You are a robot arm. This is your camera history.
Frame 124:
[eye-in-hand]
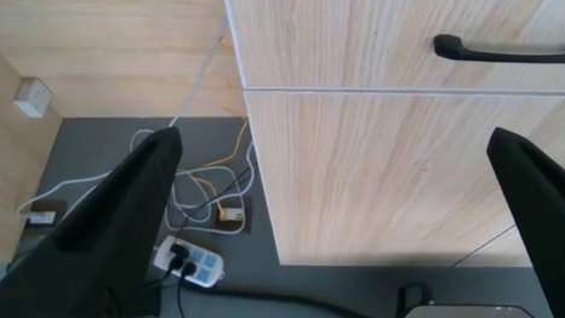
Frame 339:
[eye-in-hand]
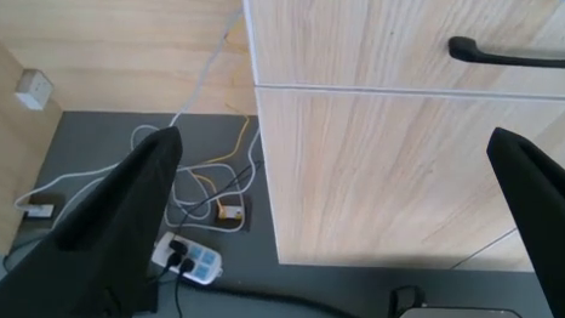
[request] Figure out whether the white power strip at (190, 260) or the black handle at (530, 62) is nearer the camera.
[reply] The black handle
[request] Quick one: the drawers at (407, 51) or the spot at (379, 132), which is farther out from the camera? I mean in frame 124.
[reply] The spot at (379, 132)
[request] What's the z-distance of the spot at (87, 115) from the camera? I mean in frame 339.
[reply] Approx. 1199mm
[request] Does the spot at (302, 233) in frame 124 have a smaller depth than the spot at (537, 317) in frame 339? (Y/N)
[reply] Y
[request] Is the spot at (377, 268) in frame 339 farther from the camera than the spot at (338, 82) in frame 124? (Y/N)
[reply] Y
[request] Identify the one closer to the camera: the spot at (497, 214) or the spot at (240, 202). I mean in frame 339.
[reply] The spot at (497, 214)
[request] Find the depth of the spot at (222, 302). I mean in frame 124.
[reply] Approx. 1002mm
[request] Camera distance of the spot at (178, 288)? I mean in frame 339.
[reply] Approx. 1010mm
